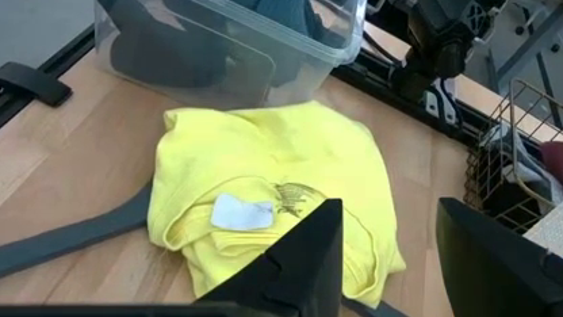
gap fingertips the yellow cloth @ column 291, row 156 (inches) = 12.6
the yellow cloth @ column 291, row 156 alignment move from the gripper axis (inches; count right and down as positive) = [-2.5, 4.2]
